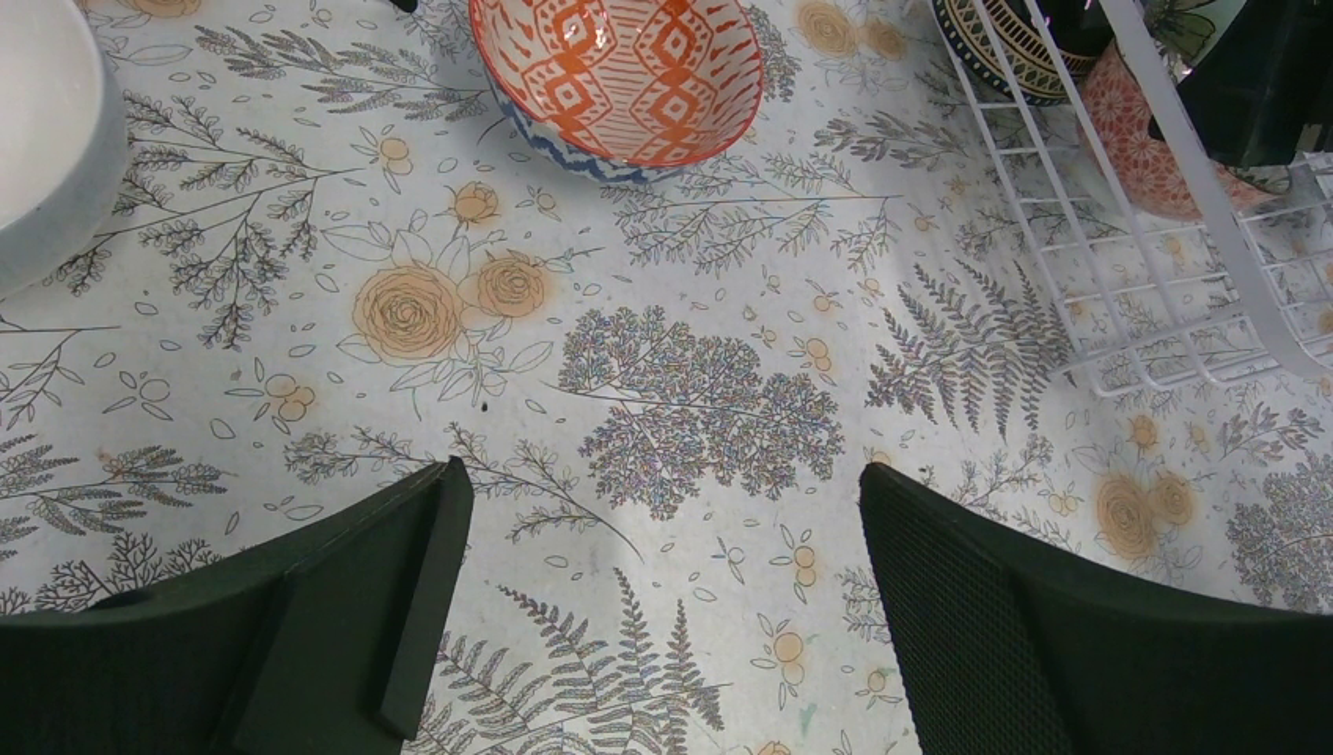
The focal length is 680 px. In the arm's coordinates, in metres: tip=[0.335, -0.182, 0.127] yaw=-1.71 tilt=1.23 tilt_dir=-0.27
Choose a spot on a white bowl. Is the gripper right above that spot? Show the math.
White bowl: at (62, 121)
Going straight down, the gripper lands at: (555, 531)
Error right in the picture: about -0.153 m
Error up in the picture: about 0.096 m
Picture right, in the arm's axes = (cos(yaw), sin(yaw)) = (cos(-1.71), sin(-1.71)) = (-0.139, -0.990)
Picture up, in the arm's axes = (-sin(yaw), cos(yaw)) = (0.990, -0.139)
Move = error right * picture right + error up * picture up = -0.153 * (-0.139, -0.990) + 0.096 * (0.990, -0.139) = (0.116, 0.138) m
New position = tip + move = (0.335, -0.182) + (0.116, 0.138) = (0.451, -0.044) m
Distance to move = sqrt(0.116^2 + 0.138^2) = 0.180 m
Lined up (within 0.02 m)? 0.180 >= 0.02, so no
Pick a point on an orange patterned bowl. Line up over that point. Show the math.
Orange patterned bowl: at (626, 77)
Going straight down, the gripper lands at: (555, 531)
Error right in the picture: about 0.017 m
Error up in the picture: about 0.203 m
Picture right, in the arm's axes = (cos(yaw), sin(yaw)) = (cos(-1.71), sin(-1.71)) = (-0.139, -0.990)
Picture up, in the arm's axes = (-sin(yaw), cos(yaw)) = (0.990, -0.139)
Move = error right * picture right + error up * picture up = 0.017 * (-0.139, -0.990) + 0.203 * (0.990, -0.139) = (0.199, -0.045) m
New position = tip + move = (0.335, -0.182) + (0.199, -0.045) = (0.534, -0.227) m
Distance to move = sqrt(0.199^2 + (-0.045)^2) = 0.204 m
Lined up before the move (within 0.02 m)? 0.204 >= 0.02, so no
